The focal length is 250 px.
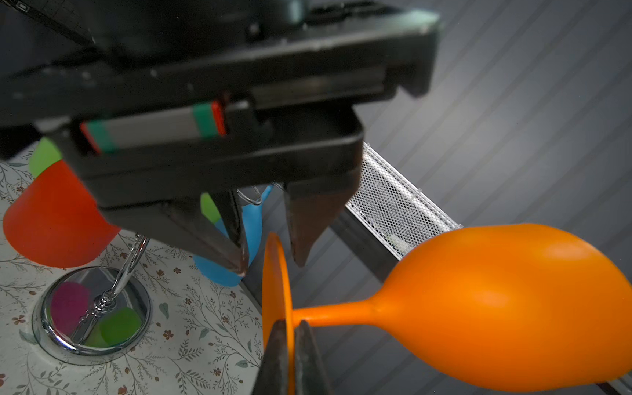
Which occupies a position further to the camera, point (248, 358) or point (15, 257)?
point (248, 358)

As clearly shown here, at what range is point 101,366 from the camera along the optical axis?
31.4cm

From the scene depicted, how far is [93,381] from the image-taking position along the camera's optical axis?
0.978 feet

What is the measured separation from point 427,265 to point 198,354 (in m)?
0.461

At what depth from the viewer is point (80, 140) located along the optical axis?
50 mm

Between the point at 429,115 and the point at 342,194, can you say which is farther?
the point at 429,115

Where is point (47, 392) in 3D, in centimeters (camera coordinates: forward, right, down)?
(26.1, -31.3, 21.4)

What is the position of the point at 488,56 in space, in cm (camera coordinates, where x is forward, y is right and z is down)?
(53.4, 34.5, -26.8)

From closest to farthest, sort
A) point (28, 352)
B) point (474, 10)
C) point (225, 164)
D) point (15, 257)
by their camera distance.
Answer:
1. point (225, 164)
2. point (28, 352)
3. point (15, 257)
4. point (474, 10)

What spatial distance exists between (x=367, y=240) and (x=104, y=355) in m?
0.509

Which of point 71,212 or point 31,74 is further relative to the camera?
point 71,212

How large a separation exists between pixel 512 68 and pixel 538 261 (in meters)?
0.551

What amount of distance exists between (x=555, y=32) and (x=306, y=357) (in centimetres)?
70.3

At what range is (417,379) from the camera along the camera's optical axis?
0.564m

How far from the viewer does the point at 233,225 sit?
0.123m

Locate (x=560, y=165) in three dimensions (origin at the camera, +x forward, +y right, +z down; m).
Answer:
(0.500, 0.444, -0.057)

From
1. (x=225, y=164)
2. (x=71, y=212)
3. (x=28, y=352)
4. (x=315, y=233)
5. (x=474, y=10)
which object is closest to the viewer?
(x=225, y=164)

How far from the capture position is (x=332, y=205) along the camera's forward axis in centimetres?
7.2

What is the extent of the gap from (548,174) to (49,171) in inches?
28.73

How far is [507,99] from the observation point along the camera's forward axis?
1.719 feet

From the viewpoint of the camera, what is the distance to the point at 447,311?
0.119 meters

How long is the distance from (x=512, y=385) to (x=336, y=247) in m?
0.503

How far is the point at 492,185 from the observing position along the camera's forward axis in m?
0.529
